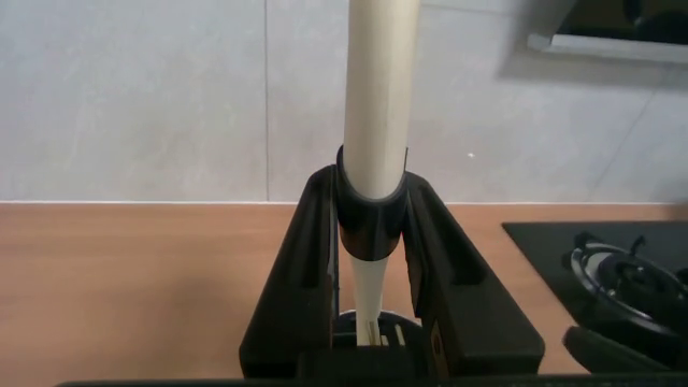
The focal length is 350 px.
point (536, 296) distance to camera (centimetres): 62
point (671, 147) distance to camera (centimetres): 87
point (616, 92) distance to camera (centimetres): 74
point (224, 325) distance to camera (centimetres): 48
